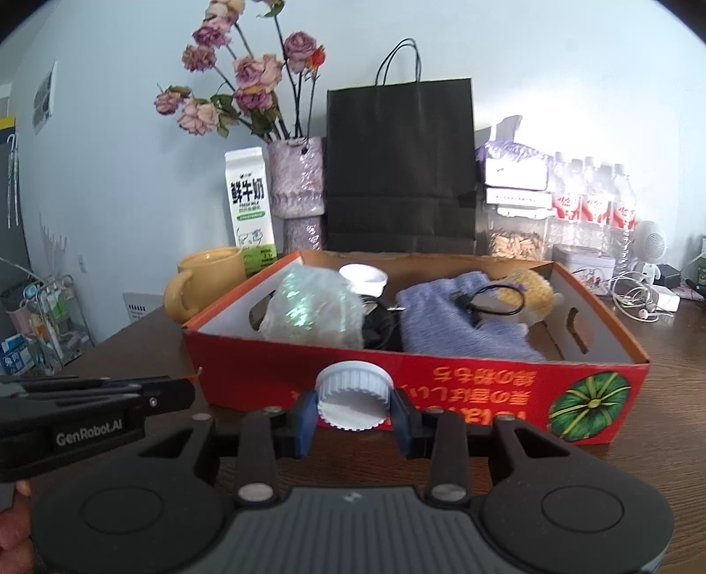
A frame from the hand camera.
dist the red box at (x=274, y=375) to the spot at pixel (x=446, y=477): 16.5 cm.
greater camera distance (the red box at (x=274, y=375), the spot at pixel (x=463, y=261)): The spot at pixel (x=463, y=261).
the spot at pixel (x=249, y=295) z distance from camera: 30.5 cm.
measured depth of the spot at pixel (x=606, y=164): 42.2 cm.
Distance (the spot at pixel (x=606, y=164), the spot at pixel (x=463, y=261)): 40.6 cm.
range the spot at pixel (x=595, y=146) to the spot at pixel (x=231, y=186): 68.1 cm.
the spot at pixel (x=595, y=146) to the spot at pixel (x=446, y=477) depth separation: 36.4 cm.
